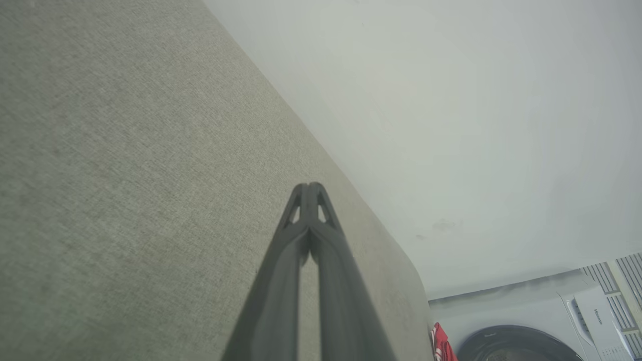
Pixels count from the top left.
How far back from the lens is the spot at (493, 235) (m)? 0.87m
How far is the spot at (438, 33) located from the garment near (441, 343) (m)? 0.67m
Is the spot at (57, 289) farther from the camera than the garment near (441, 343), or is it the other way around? the garment near (441, 343)
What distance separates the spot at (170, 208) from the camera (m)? 0.17m
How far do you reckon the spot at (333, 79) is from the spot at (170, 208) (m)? 0.51m
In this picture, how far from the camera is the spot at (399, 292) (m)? 0.46m
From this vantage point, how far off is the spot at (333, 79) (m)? 0.59m
